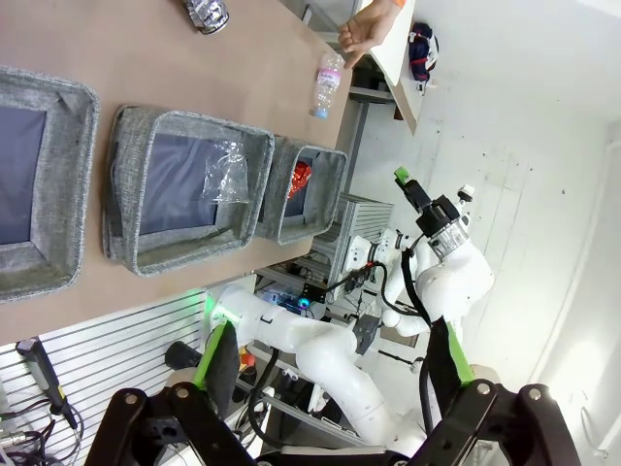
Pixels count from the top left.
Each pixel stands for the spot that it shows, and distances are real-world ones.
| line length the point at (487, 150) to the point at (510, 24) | 1.55 m |
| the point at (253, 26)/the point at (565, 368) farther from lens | the point at (565, 368) |
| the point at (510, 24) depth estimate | 1.71 m |
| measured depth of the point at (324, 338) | 0.86 m |
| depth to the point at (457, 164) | 3.26 m |
